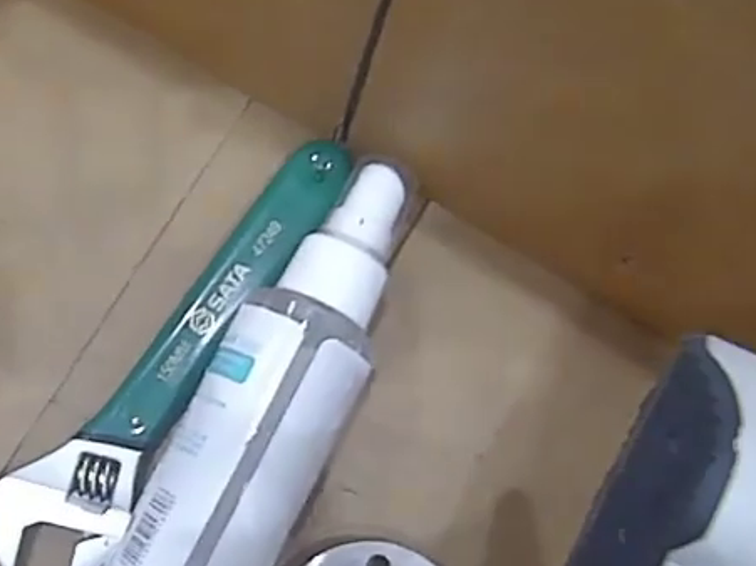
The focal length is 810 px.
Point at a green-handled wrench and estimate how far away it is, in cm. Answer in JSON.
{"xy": [84, 483], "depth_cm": 22.7}
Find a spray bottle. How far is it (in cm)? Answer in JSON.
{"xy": [233, 476], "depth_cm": 19.5}
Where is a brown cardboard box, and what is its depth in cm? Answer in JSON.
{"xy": [740, 15], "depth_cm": 11.5}
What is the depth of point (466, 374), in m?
0.23
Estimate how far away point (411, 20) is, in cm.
16.4
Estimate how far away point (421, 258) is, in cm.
23.9
